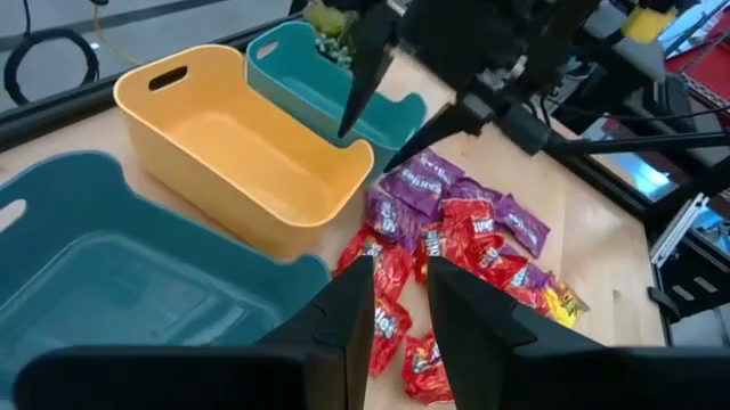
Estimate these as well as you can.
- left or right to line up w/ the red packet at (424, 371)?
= right
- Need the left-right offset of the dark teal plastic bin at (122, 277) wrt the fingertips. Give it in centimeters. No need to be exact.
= left 19
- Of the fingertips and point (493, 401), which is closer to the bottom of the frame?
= point (493, 401)
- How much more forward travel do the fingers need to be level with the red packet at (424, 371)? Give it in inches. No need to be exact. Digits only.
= 6
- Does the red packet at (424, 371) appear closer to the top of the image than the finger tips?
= no
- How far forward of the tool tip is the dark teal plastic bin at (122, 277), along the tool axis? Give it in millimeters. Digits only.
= 142
